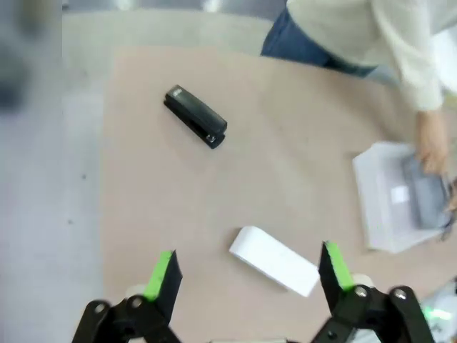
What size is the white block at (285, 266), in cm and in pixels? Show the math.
Physical size: about 14.2 cm
Edges: (236, 235), (315, 285)
Size in pixels = sqrt((315 - 236)^2 + (285 - 235)^2) = 93 px
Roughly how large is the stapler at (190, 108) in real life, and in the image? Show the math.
Physical size: about 12.4 cm
Edges: (170, 89), (223, 139)
Size in pixels = sqrt((223 - 170)^2 + (139 - 89)^2) = 73 px
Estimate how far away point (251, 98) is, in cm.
47.4
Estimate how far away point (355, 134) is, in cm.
53.2
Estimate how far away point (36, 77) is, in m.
1.089
